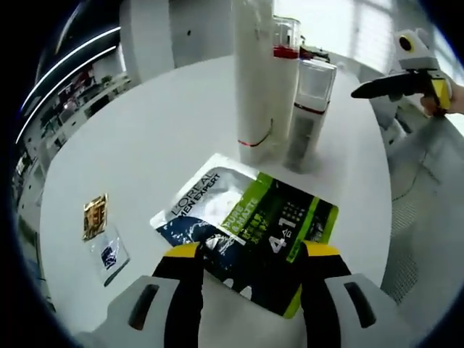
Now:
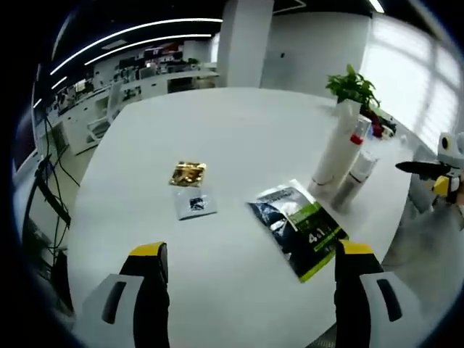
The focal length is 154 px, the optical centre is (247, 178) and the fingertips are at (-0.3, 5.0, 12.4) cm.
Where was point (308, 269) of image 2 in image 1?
[291, 296]
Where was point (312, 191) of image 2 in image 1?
[247, 159]
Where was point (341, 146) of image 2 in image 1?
[262, 66]
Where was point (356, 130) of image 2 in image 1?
[280, 42]
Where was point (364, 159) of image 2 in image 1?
[313, 70]
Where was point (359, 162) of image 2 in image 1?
[305, 80]
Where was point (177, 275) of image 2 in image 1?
out of view
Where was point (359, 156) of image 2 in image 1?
[302, 70]
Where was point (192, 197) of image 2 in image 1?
[102, 250]
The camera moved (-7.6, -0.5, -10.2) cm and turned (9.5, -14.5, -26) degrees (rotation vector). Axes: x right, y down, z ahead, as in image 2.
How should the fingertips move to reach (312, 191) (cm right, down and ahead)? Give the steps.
Same point in image 1: (247, 159)
Lens distortion: too large to triangulate
Depth by eye ≈ 27.3 cm
Right of the camera ≈ 12.3 cm
Down from the camera ≈ 2.3 cm
Offset = (right, down, depth) - fingertips = (12.3, 2.3, 27.3) - (-0.3, 5.0, 12.4) = (12.6, -2.7, 14.9) cm
Is that point where the fingertips would close? no
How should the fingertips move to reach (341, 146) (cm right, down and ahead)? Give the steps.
Same point in image 1: (262, 66)
Lens distortion: too large to triangulate
Depth by eye ≈ 20.3 cm
Right of the camera ≈ 14.7 cm
Down from the camera ≈ -5.0 cm
Offset = (right, down, depth) - fingertips = (14.7, -5.0, 20.3) - (-0.3, 5.0, 12.4) = (15.0, -10.0, 7.9) cm
Is that point where the fingertips would close? no
